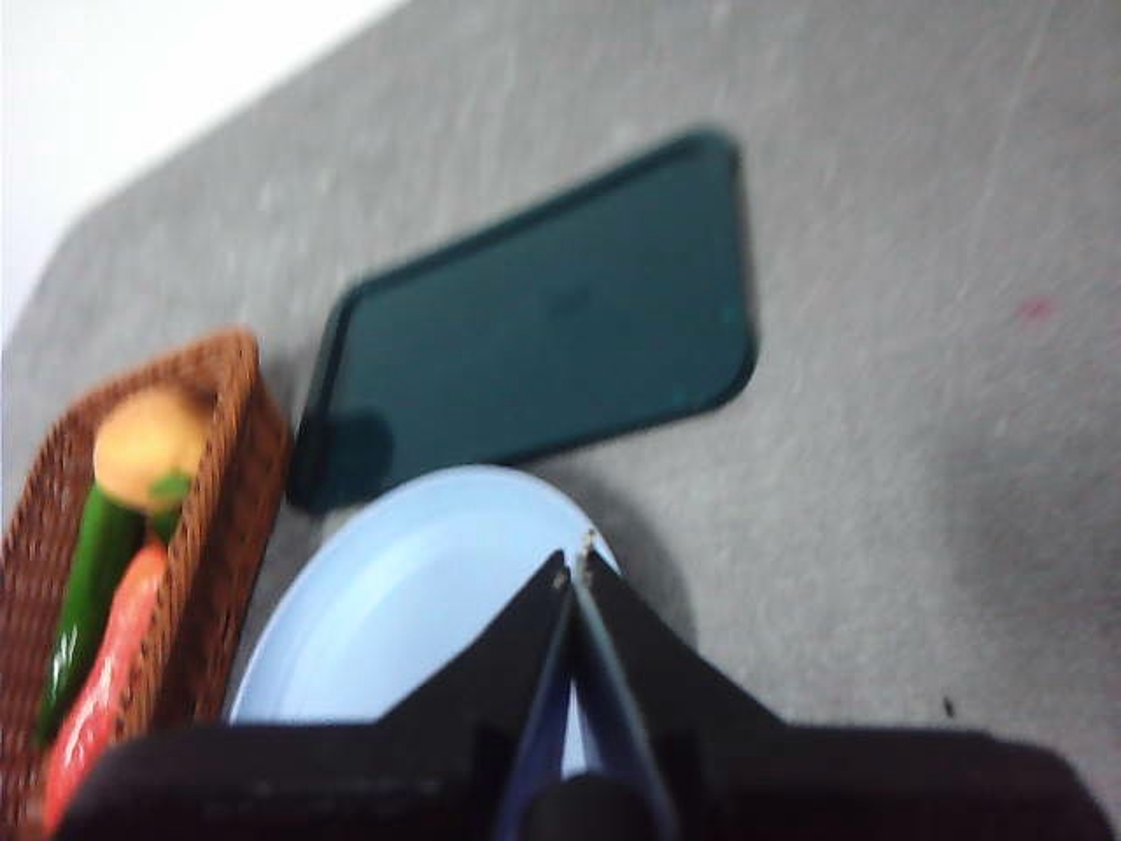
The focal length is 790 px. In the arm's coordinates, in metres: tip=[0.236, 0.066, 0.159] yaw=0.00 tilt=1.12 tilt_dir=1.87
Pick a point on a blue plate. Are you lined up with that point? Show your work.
Blue plate: pixel (414, 577)
Where the gripper would land if it went straight down: (845, 803)
Gap right in the picture ≈ -0.167 m
Gap up in the picture ≈ 0.108 m
Picture right, in the arm's axes = (cos(yaw), sin(yaw)) = (cos(0.00), sin(0.00)) = (1.000, 0.000)
Picture up, in the arm's axes = (-sin(yaw), cos(yaw)) = (0.000, 1.000)
Move = gap right × picture right + gap up × picture up = -0.167 × (1.000, 0.000) + 0.108 × (0.000, 1.000) = (-0.167, 0.108) m
New position = tip + move = (0.236, 0.066) + (-0.167, 0.108) = (0.069, 0.174) m
Distance to move = √((-0.167)² + 0.108²) = 0.199 m
Lined up (within 0.02 m)? 0.199 ≥ 0.02, so no
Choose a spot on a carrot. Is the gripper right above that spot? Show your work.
Carrot: pixel (83, 740)
Where the gripper would land if it went straight down: (845, 803)
Gap right in the picture ≈ -0.350 m
Gap up in the picture ≈ 0.059 m
Picture right, in the arm's axes = (cos(yaw), sin(yaw)) = (cos(0.00), sin(0.00)) = (1.000, 0.000)
Picture up, in the arm's axes = (-sin(yaw), cos(yaw)) = (0.000, 1.000)
Move = gap right × picture right + gap up × picture up = -0.350 × (1.000, 0.000) + 0.059 × (0.000, 1.000) = (-0.350, 0.059) m
New position = tip + move = (0.236, 0.066) + (-0.350, 0.059) = (-0.114, 0.125) m
Distance to move = √((-0.350)² + 0.059²) = 0.355 m
Lined up (within 0.02 m)? 0.355 ≥ 0.02, so no
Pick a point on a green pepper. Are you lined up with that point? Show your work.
Green pepper: pixel (111, 533)
Where the gripper would land if it went straight down: (845, 803)
Gap right in the picture ≈ -0.376 m
Gap up in the picture ≈ 0.174 m
Picture right, in the arm's axes = (cos(yaw), sin(yaw)) = (cos(0.00), sin(0.00)) = (1.000, 0.000)
Picture up, in the arm's axes = (-sin(yaw), cos(yaw)) = (0.000, 1.000)
Move = gap right × picture right + gap up × picture up = -0.376 × (1.000, 0.000) + 0.174 × (0.000, 1.000) = (-0.376, 0.174) m
New position = tip + move = (0.236, 0.066) + (-0.376, 0.174) = (-0.140, 0.240) m
Distance to move = √((-0.376)² + 0.174²) = 0.414 m
Lined up (within 0.02 m)? 0.414 ≥ 0.02, so no
